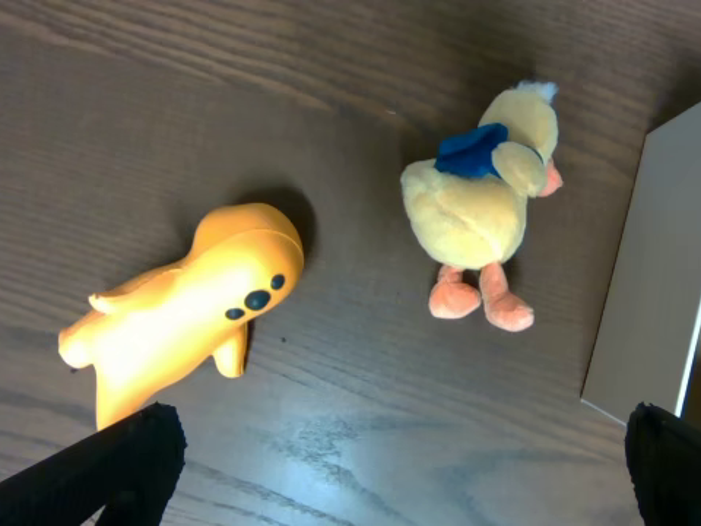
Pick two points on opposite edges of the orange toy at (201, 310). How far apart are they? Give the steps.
Physical size ≈ 13.0 cm
Endpoints: (97, 384), (300, 241)
Size in pixels = sqrt((300 - 97)^2 + (384 - 241)^2) = 248 px
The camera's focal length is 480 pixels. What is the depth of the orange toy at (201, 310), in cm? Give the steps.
Depth = focal length * physical size / size in pixels = 480 * 13.0 / 248 = 25.2 cm
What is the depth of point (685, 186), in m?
0.25
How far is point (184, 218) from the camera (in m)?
0.31
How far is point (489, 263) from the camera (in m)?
0.27
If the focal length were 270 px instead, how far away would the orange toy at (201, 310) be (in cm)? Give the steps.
Depth = focal length * physical size / size in pixels = 270 * 13.0 / 248 = 14.2 cm
